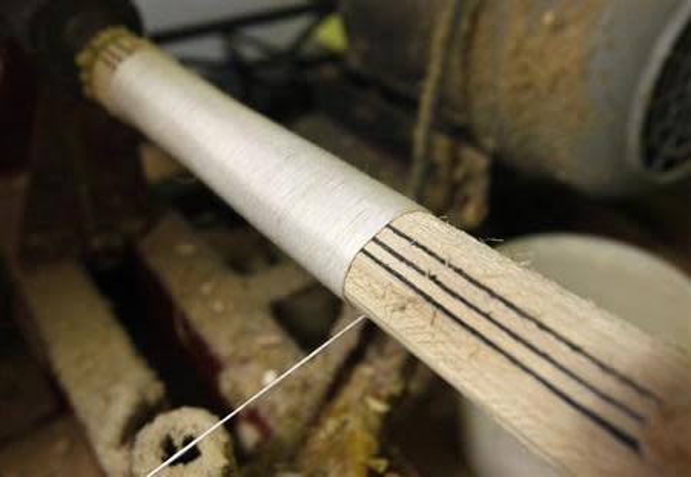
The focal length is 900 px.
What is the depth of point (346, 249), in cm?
36.1
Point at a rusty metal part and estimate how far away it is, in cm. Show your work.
Position in the image: (240, 333)
Endpoints: (157, 226), (307, 422)
Apparent size = sqrt((307 - 157)^2 + (422 - 226)^2) = 247 px
True size: about 15.3 cm
Depth = focal length * true size / apparent size = 900 * 15.3 / 247 = 55.7 cm
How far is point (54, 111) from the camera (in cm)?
57.5
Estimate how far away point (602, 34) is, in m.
0.525
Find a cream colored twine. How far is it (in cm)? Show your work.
Position in the image: (255, 166)
Endpoints: (117, 68), (369, 240)
Apparent size = sqrt((369 - 117)^2 + (240 - 68)^2) = 305 px
True size: about 13.6 cm
Depth = focal length * true size / apparent size = 900 * 13.6 / 305 = 40.1 cm
